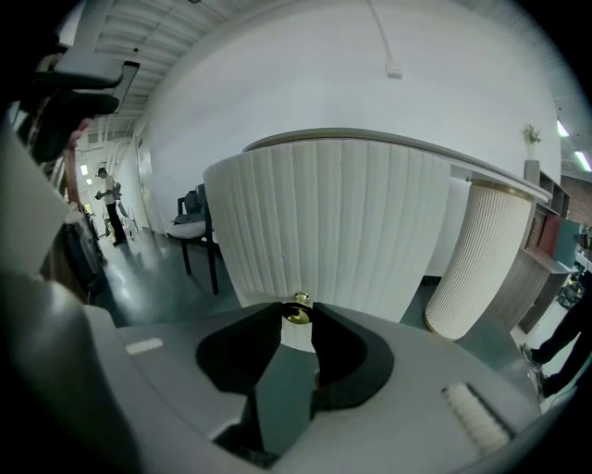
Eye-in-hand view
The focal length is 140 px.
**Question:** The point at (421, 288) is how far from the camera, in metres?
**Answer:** 0.790

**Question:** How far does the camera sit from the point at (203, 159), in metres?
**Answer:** 1.011

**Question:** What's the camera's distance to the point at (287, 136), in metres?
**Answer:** 0.205

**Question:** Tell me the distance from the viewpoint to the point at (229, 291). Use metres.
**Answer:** 0.863

